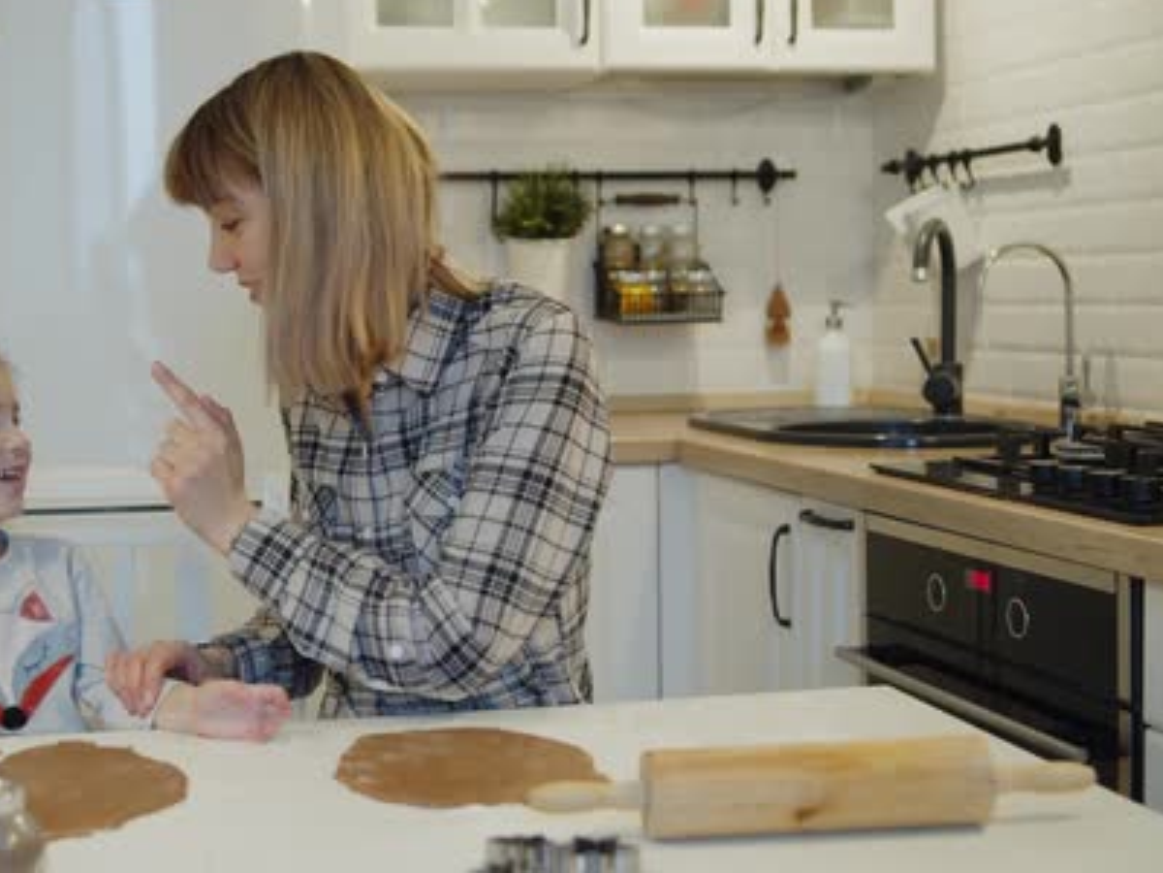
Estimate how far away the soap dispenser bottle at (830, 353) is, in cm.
361.1
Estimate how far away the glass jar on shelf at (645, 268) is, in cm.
356.1
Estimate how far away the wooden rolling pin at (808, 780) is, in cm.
114.6
